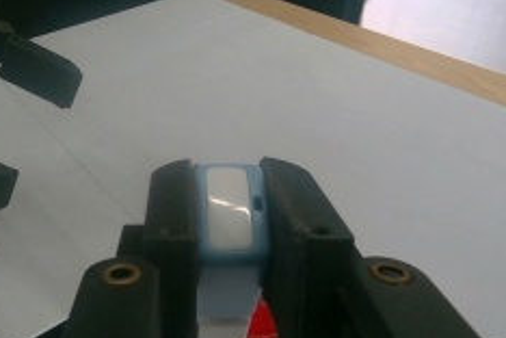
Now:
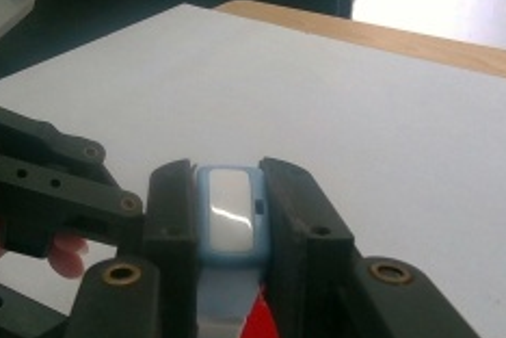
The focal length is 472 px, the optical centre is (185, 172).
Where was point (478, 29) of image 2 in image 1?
[483, 45]
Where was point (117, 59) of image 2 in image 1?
[124, 39]
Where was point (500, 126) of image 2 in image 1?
[475, 146]
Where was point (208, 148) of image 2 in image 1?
[201, 136]
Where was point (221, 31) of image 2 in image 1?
[228, 22]
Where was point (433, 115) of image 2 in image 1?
[416, 128]
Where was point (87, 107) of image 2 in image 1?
[91, 83]
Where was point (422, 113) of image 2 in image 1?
[406, 125]
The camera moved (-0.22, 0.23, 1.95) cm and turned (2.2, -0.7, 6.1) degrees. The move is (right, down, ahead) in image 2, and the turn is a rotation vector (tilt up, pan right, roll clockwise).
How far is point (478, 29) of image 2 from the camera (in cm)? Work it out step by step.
Match in image 1: (483, 45)
Lens distortion: small
Corrected for the turn = (483, 45) rotated by (-2.2, 0.7, -6.1) degrees = (474, 32)
Parallax in x = 474 - 478 = -4 px, too small to triangulate
Estimated depth ≈ 147.9 cm
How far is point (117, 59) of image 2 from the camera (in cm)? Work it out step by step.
Match in image 1: (124, 39)
Lens distortion: small
Corrected for the turn = (124, 39) rotated by (-2.2, 0.7, -6.1) degrees = (118, 65)
Parallax in y = 65 - 59 = 6 px, too small to triangulate
Estimated depth ≈ 49.4 cm
